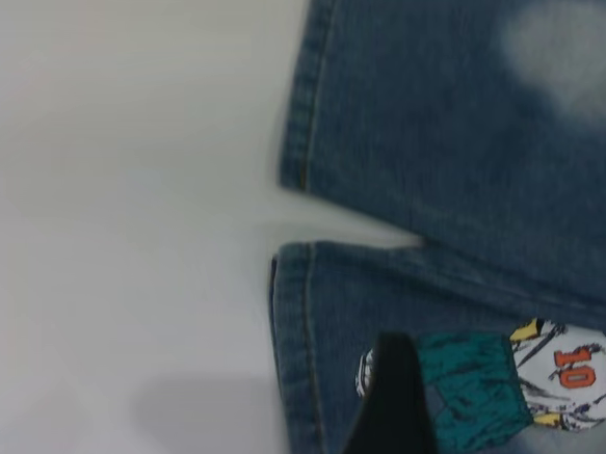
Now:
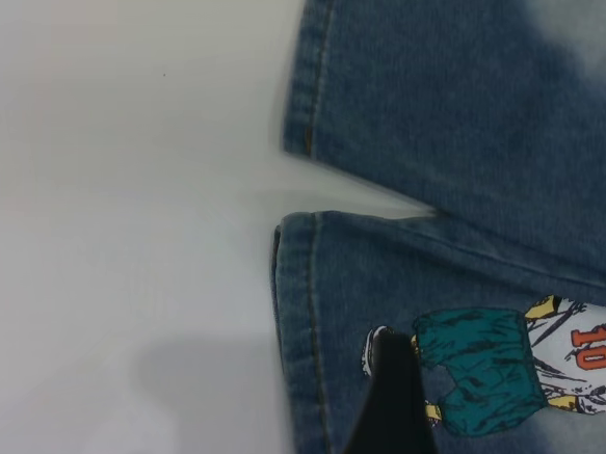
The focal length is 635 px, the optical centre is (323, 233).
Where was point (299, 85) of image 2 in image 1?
[294, 126]
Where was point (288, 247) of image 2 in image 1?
[284, 274]
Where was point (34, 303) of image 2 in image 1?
[46, 330]
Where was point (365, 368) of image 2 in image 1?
[358, 389]
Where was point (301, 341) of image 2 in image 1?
[298, 363]
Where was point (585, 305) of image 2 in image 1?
[567, 327]
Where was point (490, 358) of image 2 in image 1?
[477, 379]
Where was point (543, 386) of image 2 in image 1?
[528, 405]
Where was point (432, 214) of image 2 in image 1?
[420, 243]
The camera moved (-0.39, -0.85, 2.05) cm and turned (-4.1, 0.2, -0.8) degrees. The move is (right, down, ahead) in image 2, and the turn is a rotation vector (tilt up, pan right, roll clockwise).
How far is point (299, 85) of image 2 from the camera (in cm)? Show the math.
In image 1: (294, 126)
Lens distortion: small
Corrected for the turn = (294, 126) rotated by (4.1, -0.2, 0.8) degrees = (293, 78)
Disparity in y = 78 - 85 = -7 px, too small to triangulate
Depth ≈ 33.1 cm
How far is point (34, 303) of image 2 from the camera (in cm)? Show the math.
In image 1: (46, 330)
Lens distortion: small
Corrected for the turn = (46, 330) rotated by (4.1, -0.2, 0.8) degrees = (45, 280)
Disparity in y = 280 - 303 = -23 px
Pixels from centre = 280 - 233 = 47 px
Depth = (focal length · move down - pixels from centre · move ahead) / disparity = (635 · (-0.85) - 47 · 2.05) / (-23) = (-539.75 - 96.35) / (-23) = -636.1 / (-23) = 27.7 cm
